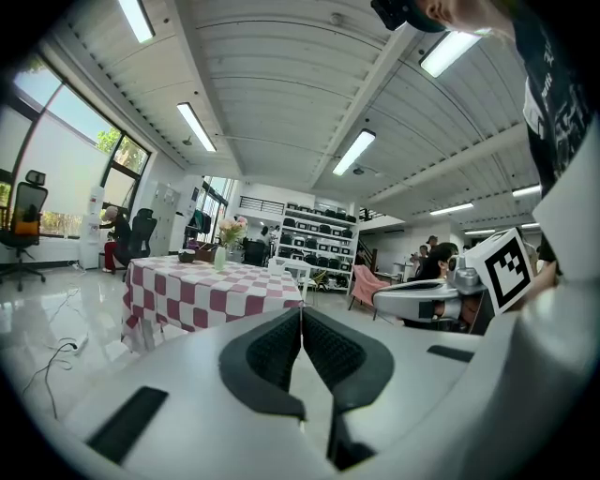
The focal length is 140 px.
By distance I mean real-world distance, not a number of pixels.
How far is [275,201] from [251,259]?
2537mm

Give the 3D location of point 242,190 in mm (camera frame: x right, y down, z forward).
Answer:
(-2155, -1836, 4968)

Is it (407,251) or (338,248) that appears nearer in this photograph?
(338,248)

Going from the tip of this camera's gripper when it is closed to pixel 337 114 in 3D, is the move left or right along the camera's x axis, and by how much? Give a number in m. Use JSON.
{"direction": "right", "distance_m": 0.535}

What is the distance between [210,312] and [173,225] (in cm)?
380.7

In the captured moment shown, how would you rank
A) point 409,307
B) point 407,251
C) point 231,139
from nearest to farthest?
point 409,307
point 231,139
point 407,251

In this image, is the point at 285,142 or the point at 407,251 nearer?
the point at 285,142

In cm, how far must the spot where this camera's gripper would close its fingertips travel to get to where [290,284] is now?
62.9

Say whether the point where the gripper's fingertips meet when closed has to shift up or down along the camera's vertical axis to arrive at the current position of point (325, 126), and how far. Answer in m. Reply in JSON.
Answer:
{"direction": "up", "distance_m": 1.826}

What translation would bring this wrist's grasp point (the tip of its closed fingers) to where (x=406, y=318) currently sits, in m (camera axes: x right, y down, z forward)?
(0.114, 0.037, 0.017)

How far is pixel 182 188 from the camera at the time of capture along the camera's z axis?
135.30 inches

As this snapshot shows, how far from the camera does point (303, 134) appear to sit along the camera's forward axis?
2.115m

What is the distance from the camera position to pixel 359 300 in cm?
293.4

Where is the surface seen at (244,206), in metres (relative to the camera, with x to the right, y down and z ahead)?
(-2.070, -1.226, 5.025)

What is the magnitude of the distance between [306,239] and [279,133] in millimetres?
2321

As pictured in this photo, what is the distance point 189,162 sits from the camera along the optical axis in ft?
10.862

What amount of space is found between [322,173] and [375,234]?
13.203 ft

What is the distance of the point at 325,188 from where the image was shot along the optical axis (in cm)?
398.9

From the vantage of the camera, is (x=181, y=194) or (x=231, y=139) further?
(x=181, y=194)

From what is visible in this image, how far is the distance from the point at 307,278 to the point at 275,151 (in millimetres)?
2624

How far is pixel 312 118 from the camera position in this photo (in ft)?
5.706

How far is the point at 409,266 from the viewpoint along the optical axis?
4.741m

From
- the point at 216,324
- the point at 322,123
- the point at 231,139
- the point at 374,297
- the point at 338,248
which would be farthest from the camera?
the point at 338,248

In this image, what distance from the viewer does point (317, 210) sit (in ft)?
11.762

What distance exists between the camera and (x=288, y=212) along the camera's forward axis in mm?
3438

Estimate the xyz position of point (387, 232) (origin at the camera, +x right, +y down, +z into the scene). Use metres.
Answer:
(3.784, -0.278, 5.520)

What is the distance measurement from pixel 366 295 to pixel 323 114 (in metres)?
2.972
